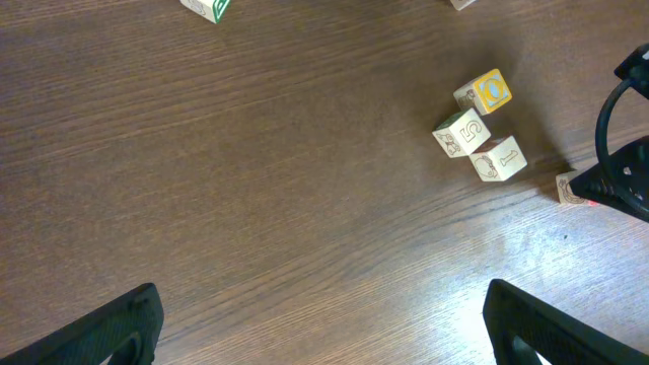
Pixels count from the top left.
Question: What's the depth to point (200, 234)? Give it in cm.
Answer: 26.8 centimetres

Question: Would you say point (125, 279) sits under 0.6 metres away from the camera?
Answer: Yes

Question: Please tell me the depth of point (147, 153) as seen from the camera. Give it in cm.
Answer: 26.2 centimetres

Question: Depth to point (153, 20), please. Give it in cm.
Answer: 26.4 centimetres

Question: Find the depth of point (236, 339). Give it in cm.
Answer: 27.1 centimetres

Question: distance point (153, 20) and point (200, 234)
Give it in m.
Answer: 0.178 metres

